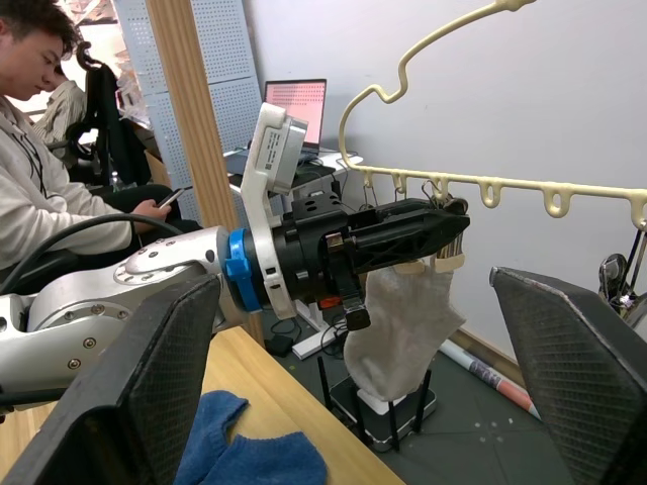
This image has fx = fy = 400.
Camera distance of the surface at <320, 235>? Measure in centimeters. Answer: 21.3 cm.
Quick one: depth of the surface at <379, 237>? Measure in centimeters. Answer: 22.1 cm.
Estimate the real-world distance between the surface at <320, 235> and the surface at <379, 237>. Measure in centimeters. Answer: 3.4 cm.
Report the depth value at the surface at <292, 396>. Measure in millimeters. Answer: 404 mm.
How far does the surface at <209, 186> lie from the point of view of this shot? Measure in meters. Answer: 0.516 m.
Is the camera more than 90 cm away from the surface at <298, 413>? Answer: No.
